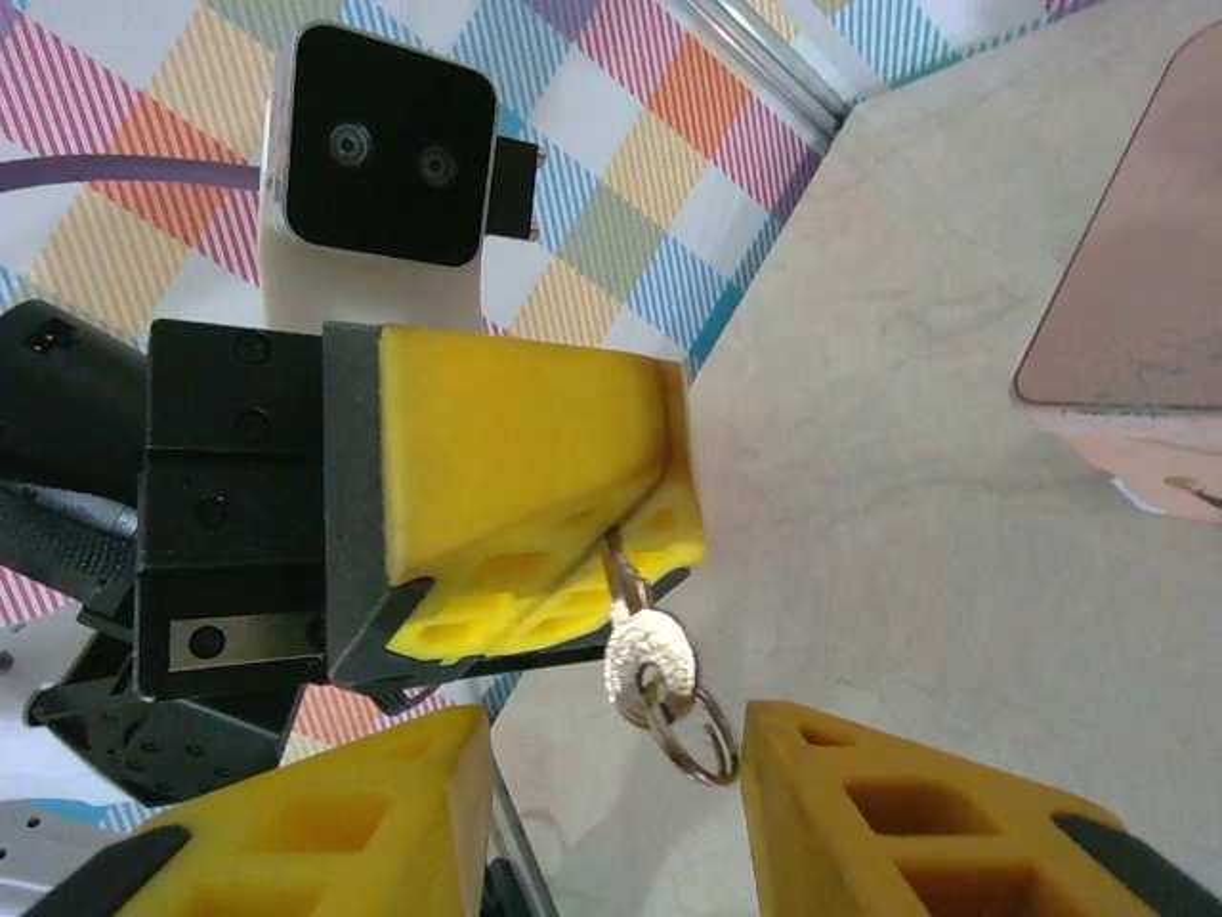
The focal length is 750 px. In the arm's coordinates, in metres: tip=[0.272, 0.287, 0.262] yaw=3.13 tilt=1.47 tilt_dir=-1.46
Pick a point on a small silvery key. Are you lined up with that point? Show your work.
Small silvery key: at (646, 665)
Going straight down, the gripper lands: below the picture
Gap right in the picture ≈ 0.011 m
Gap up in the picture ≈ 0.003 m
Picture right, in the arm's axes = (cos(yaw), sin(yaw)) = (cos(3.13), sin(3.13)) = (-1.000, 0.012)
Picture up, in the arm's axes = (-sin(yaw), cos(yaw)) = (-0.012, -1.000)
Move = gap right · picture right + gap up · picture up = 0.011 · (-1.000, 0.012) + 0.003 · (-0.012, -1.000) = (-0.011, -0.003) m
Goal = tip + move = (0.272, 0.287) + (-0.011, -0.003) = (0.261, 0.284) m
Length of the move = √((-0.011)² + (-0.003)²) = 0.011 m
Lined up (within 0.02 m)? 0.011 < 0.02, so yes
